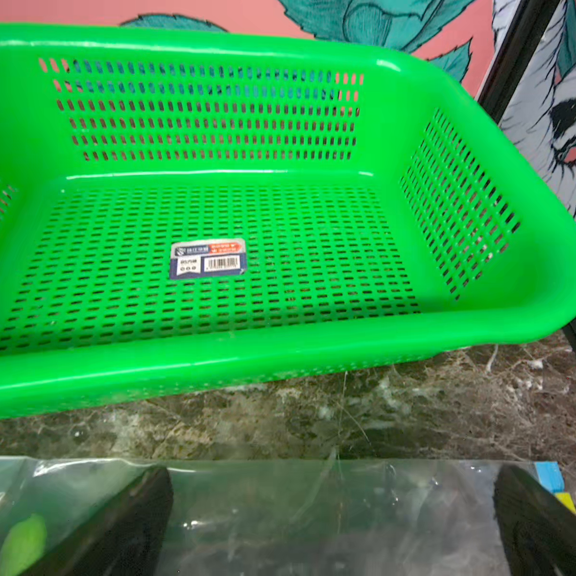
The actual length of the barcode sticker at [201, 258] is close to five centimetres.
The z-distance from the camera to the barcode sticker at [201, 258] is twenty-four centimetres.
